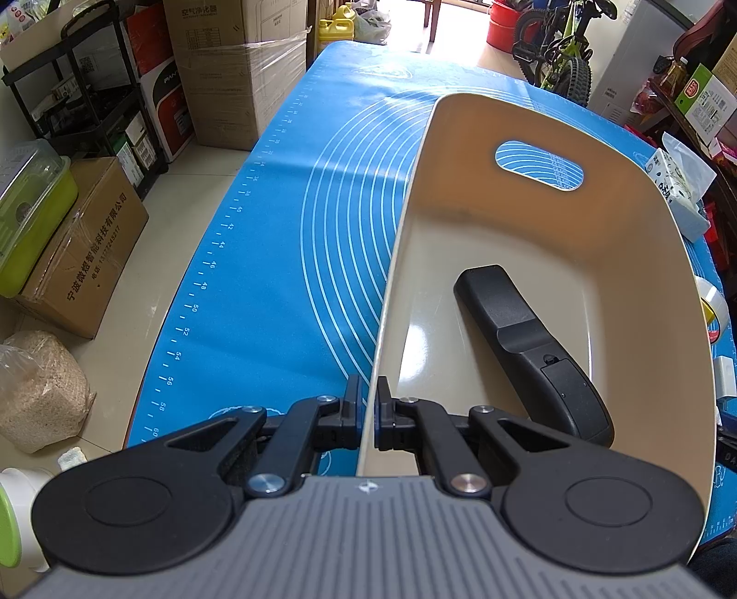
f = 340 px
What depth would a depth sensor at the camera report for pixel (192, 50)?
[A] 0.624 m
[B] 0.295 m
A
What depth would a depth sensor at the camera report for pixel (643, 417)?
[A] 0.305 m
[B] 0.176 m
B
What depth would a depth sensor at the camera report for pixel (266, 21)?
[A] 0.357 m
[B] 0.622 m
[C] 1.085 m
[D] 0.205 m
B
